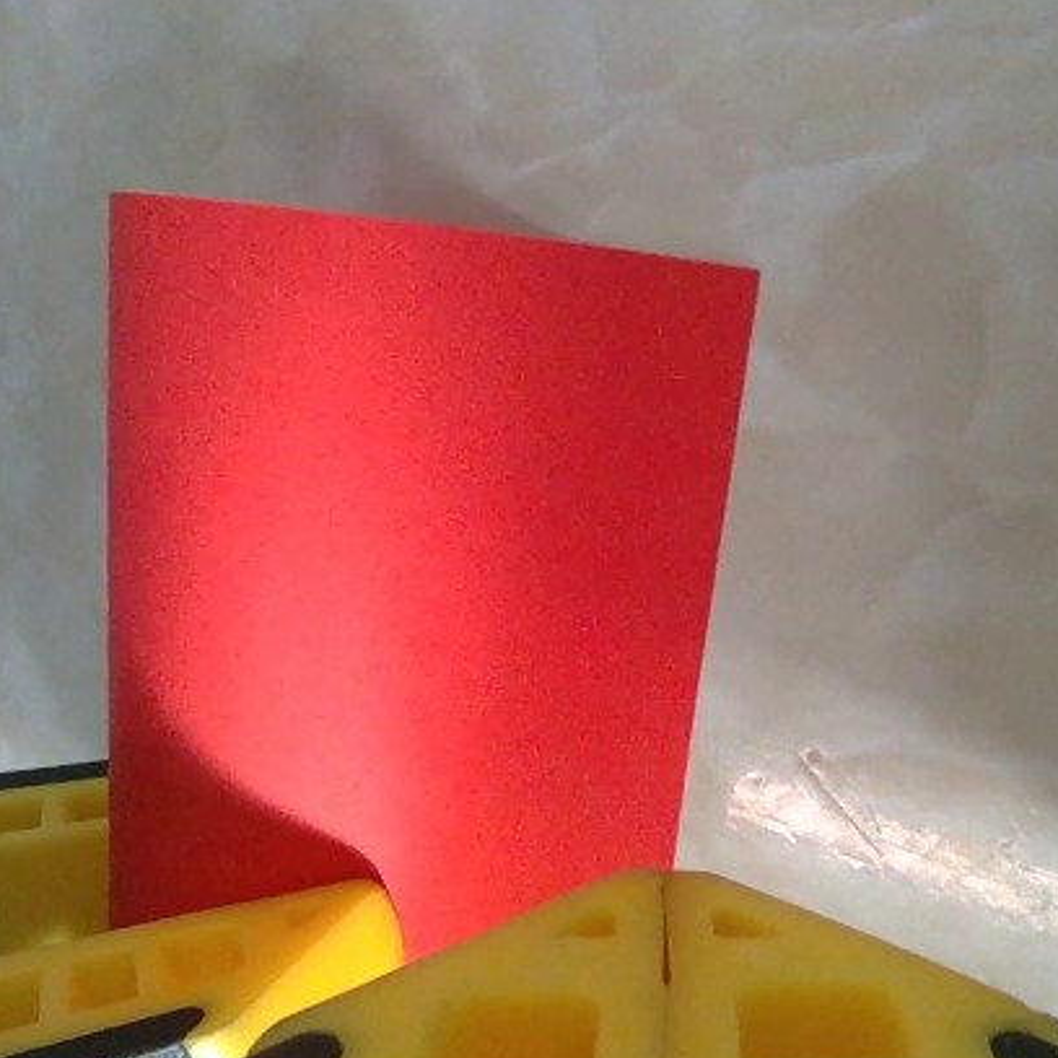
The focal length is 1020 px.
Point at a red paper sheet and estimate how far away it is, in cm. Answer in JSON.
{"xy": [421, 457], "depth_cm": 12.0}
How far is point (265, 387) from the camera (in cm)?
11.7
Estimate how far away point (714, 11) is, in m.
0.111
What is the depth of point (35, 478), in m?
0.222
